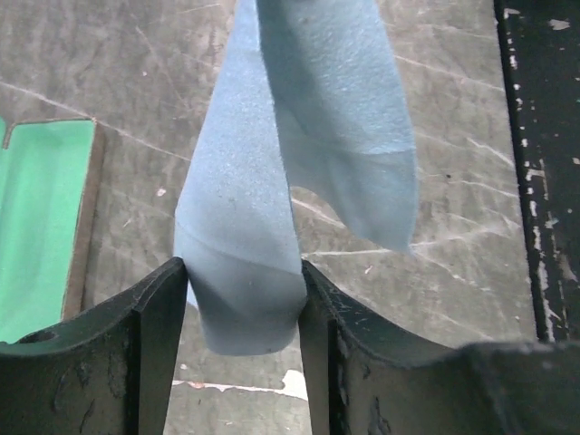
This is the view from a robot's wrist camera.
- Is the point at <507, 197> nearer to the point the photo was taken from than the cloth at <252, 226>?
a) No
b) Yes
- a)
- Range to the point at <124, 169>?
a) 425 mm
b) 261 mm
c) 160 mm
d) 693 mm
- b)
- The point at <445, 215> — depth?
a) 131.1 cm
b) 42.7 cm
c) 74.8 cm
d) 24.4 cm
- d)
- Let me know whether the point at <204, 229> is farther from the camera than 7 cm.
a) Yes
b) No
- a)
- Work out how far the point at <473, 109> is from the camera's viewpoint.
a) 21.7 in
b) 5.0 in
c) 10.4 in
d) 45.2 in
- c)
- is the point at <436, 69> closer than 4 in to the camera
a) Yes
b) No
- b)
